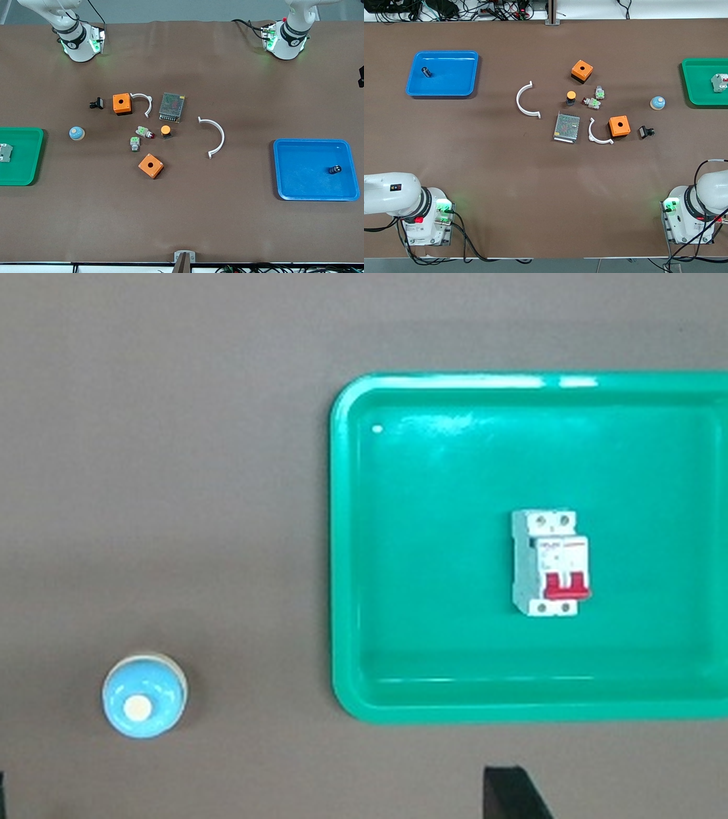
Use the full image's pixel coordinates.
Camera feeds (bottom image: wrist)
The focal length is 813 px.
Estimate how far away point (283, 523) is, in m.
0.63
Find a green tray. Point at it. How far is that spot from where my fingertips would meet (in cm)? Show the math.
Where the fingertips would meet: pixel (244, 784), depth ≈ 16.4 cm
Green tray: pixel (543, 701), depth ≈ 62.0 cm
Forward = object depth - fingertip depth = 62.0 - 16.4 = 45.6 cm
Right of the fingertips ≈ 19.9 cm
Down from the fingertips ≈ 10.2 cm
Total distance = sqrt(forward^2 + right^2 + down^2) = sqrt(45.6^2 + 19.9^2 + 10.2^2) = 50.8 cm
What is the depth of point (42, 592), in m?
0.63
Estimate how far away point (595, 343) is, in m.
0.63
